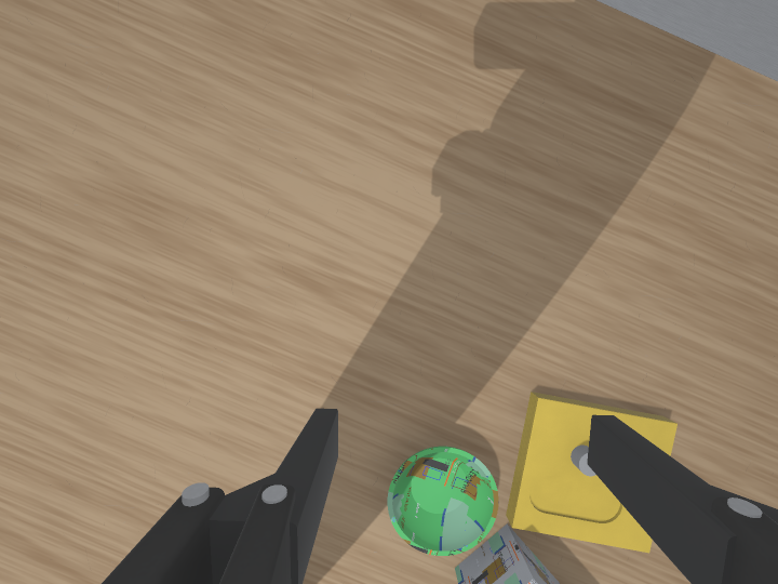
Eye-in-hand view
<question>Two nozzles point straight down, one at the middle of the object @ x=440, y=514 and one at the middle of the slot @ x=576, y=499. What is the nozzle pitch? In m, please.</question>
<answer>0.128</answer>
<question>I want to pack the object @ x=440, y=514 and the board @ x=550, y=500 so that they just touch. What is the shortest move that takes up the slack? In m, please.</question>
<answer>0.024</answer>
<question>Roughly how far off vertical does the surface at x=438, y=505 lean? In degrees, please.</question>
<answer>90</answer>
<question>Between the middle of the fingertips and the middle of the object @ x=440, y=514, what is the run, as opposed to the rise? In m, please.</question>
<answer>0.158</answer>
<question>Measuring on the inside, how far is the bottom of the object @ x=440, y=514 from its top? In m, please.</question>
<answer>0.025</answer>
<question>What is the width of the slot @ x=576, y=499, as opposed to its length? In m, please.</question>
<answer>0.037</answer>
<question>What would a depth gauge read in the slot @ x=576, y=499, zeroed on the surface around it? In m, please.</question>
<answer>0.003</answer>
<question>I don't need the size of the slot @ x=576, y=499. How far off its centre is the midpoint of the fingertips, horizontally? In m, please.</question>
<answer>0.222</answer>
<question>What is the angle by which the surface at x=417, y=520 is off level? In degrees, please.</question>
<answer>48</answer>
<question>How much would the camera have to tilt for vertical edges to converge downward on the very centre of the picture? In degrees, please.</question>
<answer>2</answer>
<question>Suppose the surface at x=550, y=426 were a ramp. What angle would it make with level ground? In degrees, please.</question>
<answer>0</answer>
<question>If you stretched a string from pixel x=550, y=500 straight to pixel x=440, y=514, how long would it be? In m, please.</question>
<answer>0.106</answer>
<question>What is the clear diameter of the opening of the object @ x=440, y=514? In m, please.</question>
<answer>0.093</answer>
